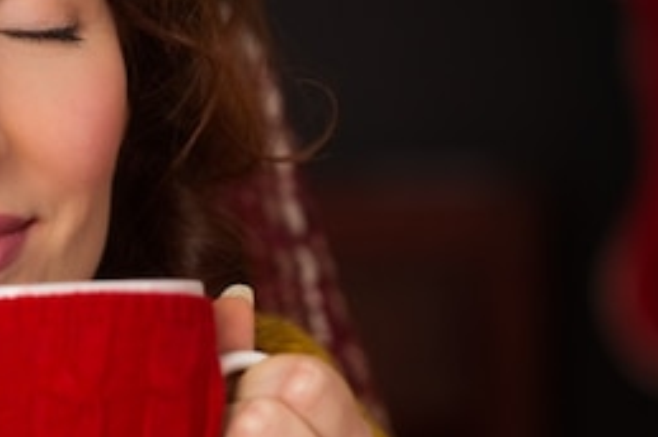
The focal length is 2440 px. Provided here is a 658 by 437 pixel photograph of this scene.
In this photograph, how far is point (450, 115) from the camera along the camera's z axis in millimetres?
3259

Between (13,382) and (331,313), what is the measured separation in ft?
2.11

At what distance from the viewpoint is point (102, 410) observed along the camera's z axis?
33.8 inches

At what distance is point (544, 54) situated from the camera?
3270mm

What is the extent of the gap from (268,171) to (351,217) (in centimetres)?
167

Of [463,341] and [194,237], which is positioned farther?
[463,341]

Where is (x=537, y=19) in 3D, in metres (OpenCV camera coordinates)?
(0.28, -0.26, 3.26)

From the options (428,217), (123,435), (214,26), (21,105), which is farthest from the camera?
(428,217)

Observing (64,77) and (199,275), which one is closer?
(64,77)

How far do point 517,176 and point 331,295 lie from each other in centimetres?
177

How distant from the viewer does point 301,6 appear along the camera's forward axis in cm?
319

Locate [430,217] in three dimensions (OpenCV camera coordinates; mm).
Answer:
(131, -2, 3158)

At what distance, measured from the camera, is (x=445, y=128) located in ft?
10.7

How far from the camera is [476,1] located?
10.6 ft

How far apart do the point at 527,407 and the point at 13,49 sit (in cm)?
222

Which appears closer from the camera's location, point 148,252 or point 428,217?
point 148,252

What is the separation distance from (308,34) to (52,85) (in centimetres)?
215

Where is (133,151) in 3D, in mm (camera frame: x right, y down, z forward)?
(-105, -36, 1314)

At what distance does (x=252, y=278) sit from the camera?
54.5 inches

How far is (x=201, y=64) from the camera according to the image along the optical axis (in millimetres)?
1277

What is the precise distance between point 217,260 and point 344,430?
1.17ft

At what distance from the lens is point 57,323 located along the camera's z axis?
0.84 meters

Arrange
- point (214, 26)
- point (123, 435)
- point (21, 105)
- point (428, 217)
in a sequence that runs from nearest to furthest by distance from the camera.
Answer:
point (123, 435) < point (21, 105) < point (214, 26) < point (428, 217)
